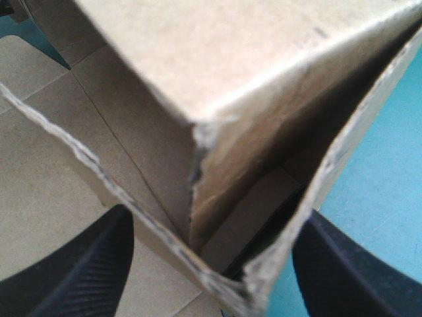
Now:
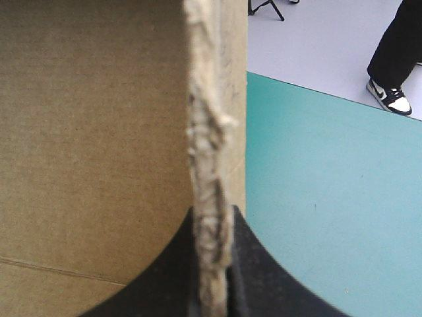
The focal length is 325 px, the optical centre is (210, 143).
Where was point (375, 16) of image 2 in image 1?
out of view
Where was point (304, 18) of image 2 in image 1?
out of view
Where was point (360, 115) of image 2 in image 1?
out of view
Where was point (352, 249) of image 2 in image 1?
out of view
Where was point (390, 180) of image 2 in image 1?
out of view
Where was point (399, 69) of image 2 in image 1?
out of view
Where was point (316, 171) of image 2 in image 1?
out of view
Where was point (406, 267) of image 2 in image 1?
out of view
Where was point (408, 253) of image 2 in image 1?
out of view
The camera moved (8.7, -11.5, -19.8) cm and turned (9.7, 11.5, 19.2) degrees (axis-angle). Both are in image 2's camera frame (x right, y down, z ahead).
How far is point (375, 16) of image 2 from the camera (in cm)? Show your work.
Match in image 1: out of view, so can't triangulate
Depth by eye ~ 192.7 cm
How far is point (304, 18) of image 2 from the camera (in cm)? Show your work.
Match in image 1: out of view, so can't triangulate
Depth by eye ~ 198.5 cm
